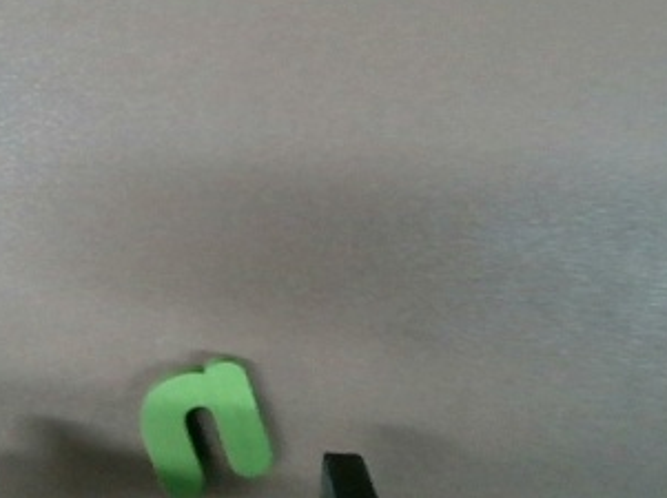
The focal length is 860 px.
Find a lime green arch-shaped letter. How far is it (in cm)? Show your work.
Location: (218, 390)
Opposite edges: (148, 448), (259, 409)
Span in pixels = √((259 − 148)² + (448 − 409)²) = 118 px
True span ≈ 2.3 cm
Depth = focal length × true span ÷ span in pixels = 860 × 2.3 ÷ 118 = 16.8 cm
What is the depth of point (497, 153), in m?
0.180
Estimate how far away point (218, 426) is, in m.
0.172
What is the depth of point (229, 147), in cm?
17.8
